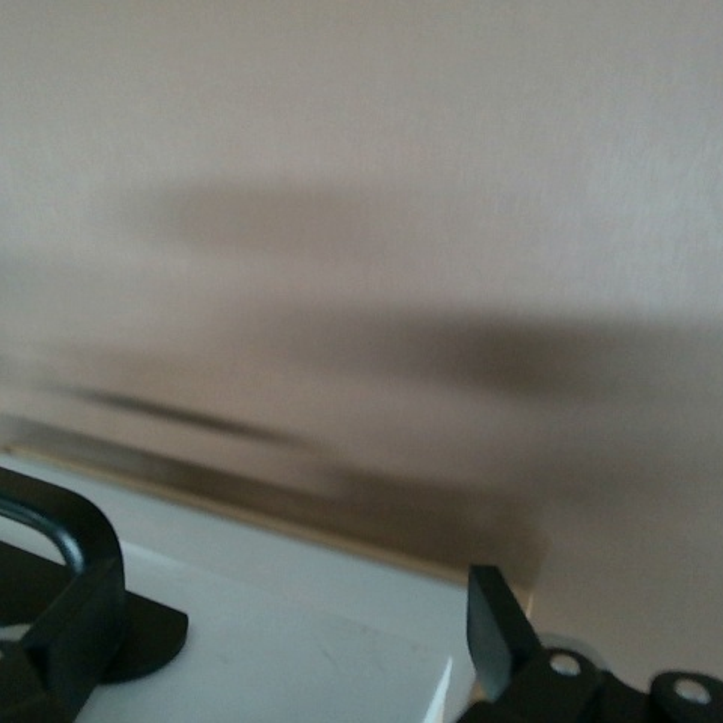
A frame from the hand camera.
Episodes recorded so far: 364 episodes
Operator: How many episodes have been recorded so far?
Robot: 364 episodes
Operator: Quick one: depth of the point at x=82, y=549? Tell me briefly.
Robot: 151 millimetres from the camera.
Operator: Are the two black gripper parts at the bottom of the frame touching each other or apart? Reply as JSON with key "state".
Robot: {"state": "apart"}
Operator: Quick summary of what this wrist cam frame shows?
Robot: Black gripper parts at the bottom corners over a glossy white surface with a tan edge, next to a brushed, metallic-looking surface with blurry dark reflections.
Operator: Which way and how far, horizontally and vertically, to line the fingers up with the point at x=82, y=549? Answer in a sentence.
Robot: That's 56 millimetres left and 13 millimetres up.
